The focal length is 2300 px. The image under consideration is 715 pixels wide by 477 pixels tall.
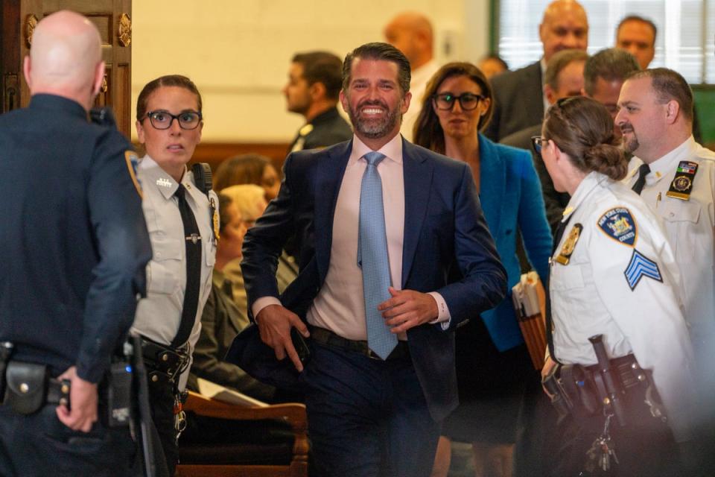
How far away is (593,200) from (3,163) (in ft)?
7.04

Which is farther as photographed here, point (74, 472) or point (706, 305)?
point (706, 305)

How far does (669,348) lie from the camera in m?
6.32

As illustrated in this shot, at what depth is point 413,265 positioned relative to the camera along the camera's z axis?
6.91 meters

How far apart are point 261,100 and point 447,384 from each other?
9226 mm

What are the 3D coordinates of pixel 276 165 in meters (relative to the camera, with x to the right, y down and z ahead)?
(-0.56, -0.50, 15.94)

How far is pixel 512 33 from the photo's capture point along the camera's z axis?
639 inches

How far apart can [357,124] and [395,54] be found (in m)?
0.26

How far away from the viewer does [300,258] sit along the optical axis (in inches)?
284

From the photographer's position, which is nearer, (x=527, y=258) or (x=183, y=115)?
(x=183, y=115)

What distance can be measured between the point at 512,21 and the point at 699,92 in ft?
4.65

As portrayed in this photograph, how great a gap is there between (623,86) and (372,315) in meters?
1.71

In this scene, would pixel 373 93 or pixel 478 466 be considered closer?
pixel 373 93

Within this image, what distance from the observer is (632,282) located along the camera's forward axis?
636 centimetres

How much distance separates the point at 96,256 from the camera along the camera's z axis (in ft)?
17.1

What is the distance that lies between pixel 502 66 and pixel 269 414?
6967 mm

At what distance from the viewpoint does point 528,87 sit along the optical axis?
11.1m

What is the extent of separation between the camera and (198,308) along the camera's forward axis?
668 centimetres

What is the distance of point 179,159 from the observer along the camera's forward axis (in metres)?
6.71

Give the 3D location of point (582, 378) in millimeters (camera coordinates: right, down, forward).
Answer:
(639, 398, 6559)

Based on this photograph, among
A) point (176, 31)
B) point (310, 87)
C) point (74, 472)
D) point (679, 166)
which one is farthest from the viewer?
point (176, 31)

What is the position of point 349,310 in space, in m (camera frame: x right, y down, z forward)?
(-0.02, 0.22, 6.96)

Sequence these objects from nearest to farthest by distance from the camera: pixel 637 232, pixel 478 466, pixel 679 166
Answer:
pixel 637 232 → pixel 679 166 → pixel 478 466
